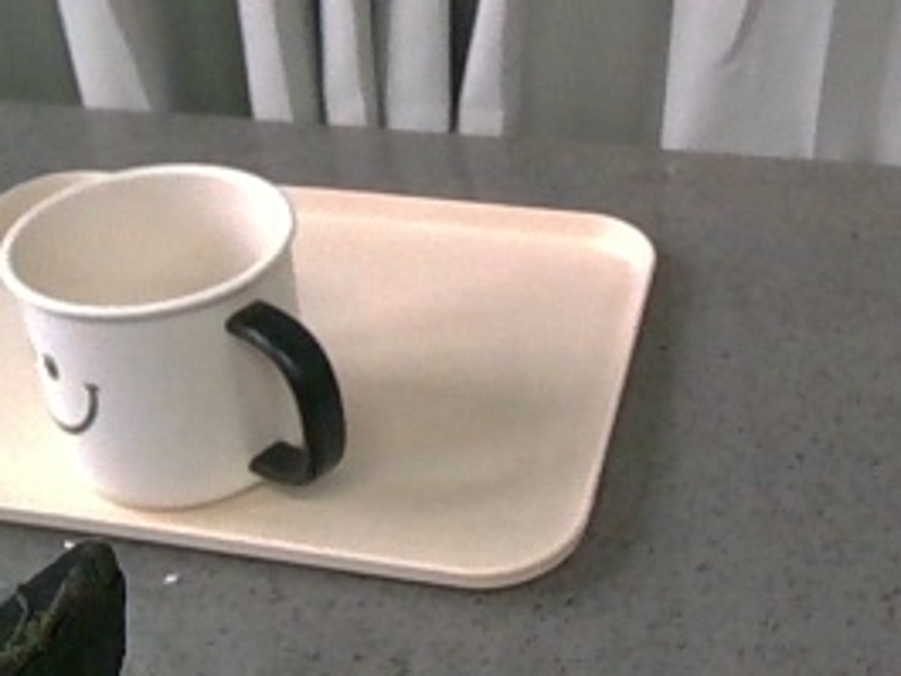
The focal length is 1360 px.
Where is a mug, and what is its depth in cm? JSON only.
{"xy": [185, 378], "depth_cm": 43.0}
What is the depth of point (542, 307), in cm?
57.1
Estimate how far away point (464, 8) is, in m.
0.690
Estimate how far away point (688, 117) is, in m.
0.683
